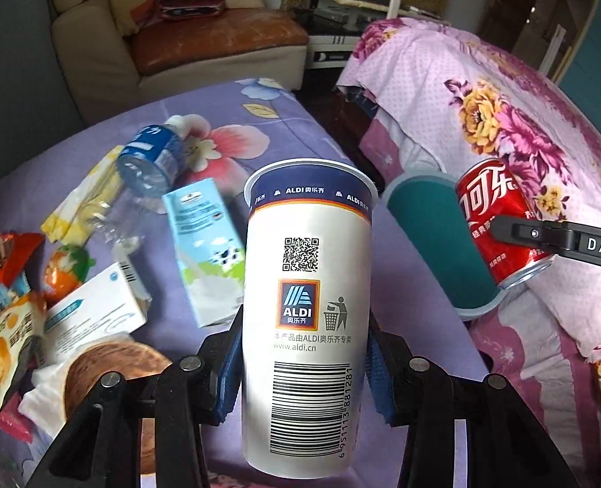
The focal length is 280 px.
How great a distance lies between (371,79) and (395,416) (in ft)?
2.213

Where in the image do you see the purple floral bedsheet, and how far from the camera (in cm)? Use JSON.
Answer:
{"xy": [293, 124], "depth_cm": 32.8}

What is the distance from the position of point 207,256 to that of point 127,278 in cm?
7.0

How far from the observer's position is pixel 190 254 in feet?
0.621

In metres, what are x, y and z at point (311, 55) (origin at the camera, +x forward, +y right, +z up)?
(1.124, 0.054, 0.928)

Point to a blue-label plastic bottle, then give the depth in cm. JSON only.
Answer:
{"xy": [150, 164], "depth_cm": 20.9}

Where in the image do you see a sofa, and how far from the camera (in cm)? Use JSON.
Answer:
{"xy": [194, 35], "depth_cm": 68.9}

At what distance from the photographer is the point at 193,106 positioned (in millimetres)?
334

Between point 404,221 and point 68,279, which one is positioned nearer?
point 68,279

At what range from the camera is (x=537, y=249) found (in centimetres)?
13.1

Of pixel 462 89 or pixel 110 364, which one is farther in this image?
pixel 462 89

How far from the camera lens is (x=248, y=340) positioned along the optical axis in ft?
0.292

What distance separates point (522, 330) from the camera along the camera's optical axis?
0.425 m

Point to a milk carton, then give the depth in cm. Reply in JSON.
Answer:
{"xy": [208, 249], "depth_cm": 19.4}

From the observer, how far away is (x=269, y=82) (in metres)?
0.385

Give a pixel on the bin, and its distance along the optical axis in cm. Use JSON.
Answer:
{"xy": [436, 240], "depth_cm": 49.3}

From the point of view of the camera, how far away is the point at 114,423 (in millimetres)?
48

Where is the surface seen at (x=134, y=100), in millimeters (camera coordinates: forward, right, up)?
(707, -557, 481)

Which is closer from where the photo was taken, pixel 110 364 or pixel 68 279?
pixel 110 364

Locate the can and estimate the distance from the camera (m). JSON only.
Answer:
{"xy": [492, 194], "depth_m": 0.165}

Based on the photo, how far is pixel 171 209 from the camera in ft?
0.669

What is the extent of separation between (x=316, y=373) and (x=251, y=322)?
0.028 m

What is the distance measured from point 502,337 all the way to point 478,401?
1.970 feet
